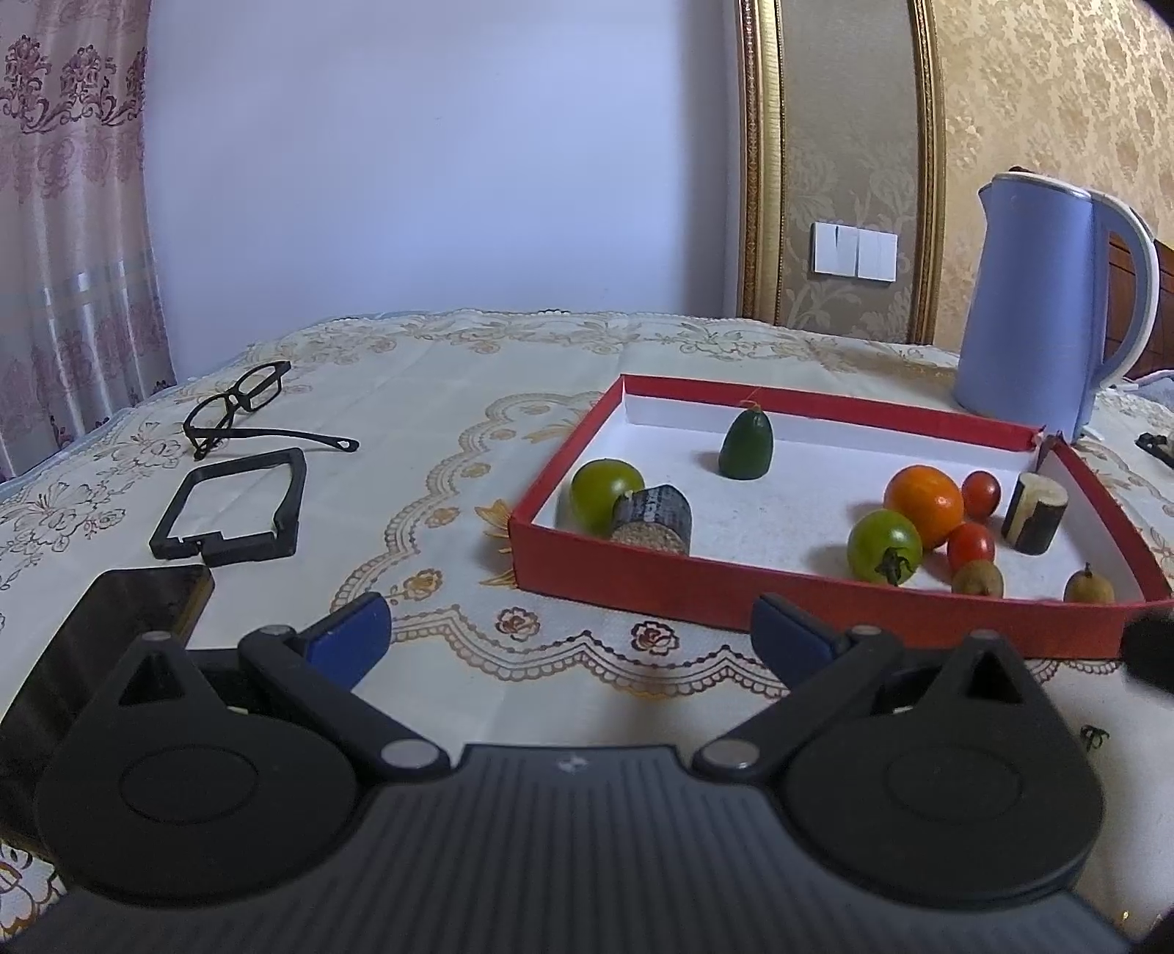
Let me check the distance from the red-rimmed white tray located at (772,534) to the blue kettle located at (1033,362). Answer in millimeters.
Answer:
around 330 millimetres
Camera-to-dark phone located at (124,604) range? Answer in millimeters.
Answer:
around 186 millimetres
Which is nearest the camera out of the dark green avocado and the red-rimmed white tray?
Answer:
the red-rimmed white tray
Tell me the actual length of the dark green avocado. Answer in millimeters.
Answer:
around 41 millimetres
